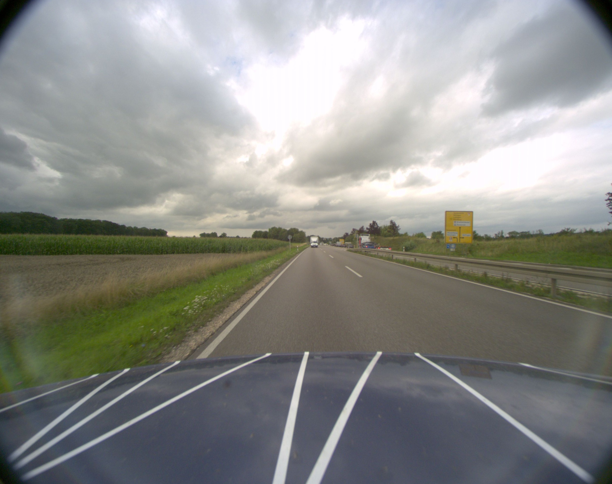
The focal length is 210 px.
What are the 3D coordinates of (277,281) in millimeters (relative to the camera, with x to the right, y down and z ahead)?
(-1269, 1583, 9094)

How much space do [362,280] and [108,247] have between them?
28.6 meters

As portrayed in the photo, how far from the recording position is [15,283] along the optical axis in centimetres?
715

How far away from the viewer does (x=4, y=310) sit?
5013 mm

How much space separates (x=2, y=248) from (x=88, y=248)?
764cm

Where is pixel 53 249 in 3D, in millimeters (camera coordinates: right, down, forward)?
(-27057, 542, 22961)

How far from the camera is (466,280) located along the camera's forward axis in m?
9.07

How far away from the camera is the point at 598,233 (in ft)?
74.4

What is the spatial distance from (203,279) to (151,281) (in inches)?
99.0

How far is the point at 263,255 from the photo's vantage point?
23599 mm

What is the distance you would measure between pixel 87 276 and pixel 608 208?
3587 centimetres

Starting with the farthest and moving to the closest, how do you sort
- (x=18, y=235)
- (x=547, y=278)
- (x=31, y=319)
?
(x=18, y=235), (x=547, y=278), (x=31, y=319)

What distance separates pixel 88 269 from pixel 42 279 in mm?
3388

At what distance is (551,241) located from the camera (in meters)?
23.0

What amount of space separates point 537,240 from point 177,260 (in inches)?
1440

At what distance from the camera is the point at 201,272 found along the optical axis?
10.9m

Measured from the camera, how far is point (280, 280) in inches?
374

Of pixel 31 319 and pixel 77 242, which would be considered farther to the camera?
pixel 77 242

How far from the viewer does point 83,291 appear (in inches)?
261

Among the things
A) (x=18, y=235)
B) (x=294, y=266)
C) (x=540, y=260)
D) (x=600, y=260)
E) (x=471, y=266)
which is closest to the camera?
(x=471, y=266)

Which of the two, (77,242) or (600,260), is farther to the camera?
(77,242)

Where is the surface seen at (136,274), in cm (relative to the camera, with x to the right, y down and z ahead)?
(-758, 131, 952)

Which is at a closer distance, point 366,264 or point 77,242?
point 366,264
